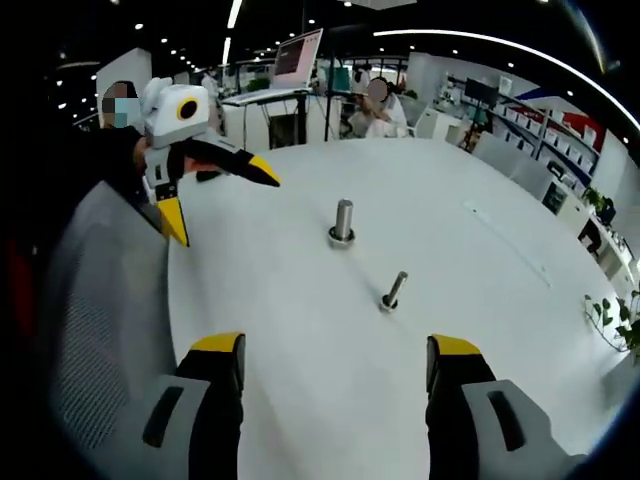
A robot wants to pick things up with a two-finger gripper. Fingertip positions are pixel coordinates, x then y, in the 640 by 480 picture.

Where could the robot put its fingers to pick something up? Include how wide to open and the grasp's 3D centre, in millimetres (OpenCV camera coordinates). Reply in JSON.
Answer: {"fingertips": [[329, 220], [356, 225]], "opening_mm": 36, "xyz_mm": [20, -28, 274]}

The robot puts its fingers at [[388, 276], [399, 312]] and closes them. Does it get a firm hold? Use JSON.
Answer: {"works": true}

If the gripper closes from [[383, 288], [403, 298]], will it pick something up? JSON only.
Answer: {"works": true}

